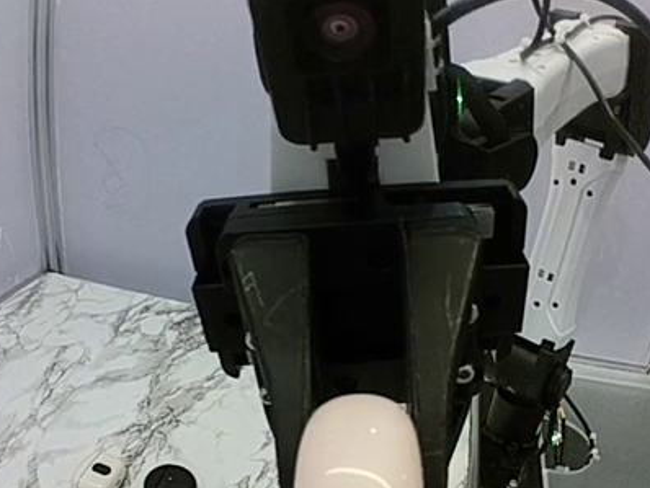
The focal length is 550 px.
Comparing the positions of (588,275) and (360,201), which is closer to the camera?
(360,201)

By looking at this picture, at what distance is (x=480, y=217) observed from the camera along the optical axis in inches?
6.35

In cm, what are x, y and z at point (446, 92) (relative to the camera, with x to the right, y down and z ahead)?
(5.5, -7.0, 24.2)

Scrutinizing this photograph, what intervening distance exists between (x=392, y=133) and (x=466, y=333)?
2.02 inches

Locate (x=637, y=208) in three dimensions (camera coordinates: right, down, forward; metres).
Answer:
(0.416, -0.052, 0.654)

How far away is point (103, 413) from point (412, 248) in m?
0.537

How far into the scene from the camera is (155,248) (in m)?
0.869

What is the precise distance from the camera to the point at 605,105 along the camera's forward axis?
0.385 m

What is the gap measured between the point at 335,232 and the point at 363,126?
0.104ft

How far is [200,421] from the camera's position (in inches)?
22.45

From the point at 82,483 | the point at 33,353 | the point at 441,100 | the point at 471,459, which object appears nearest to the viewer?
the point at 441,100

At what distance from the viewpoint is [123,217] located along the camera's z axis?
2.845 feet

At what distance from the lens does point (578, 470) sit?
526 millimetres

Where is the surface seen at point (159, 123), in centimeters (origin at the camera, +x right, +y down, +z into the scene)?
(-25.0, -18.3, 79.6)

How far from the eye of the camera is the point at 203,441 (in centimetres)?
54.3

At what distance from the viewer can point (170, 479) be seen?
0.465 meters

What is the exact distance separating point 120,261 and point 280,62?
854 mm

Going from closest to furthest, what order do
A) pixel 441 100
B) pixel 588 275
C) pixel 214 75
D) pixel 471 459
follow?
pixel 441 100, pixel 471 459, pixel 588 275, pixel 214 75

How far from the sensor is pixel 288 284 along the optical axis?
0.446ft

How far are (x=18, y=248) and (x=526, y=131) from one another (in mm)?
838

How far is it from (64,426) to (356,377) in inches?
19.40

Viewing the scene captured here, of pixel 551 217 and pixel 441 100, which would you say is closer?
pixel 441 100

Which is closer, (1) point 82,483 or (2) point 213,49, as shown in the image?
(1) point 82,483
